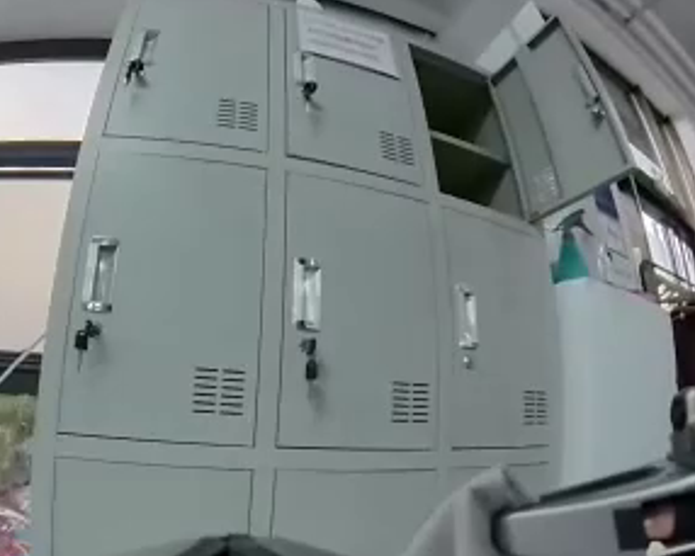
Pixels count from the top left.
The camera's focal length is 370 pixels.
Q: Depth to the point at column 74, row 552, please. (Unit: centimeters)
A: 27.7
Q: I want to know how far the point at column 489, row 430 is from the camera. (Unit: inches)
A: 24.2
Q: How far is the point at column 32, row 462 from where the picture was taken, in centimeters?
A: 29.5
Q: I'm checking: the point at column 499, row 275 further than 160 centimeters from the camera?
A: nope
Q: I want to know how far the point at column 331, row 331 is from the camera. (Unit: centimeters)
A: 53.6
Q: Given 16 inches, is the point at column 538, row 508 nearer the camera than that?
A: yep
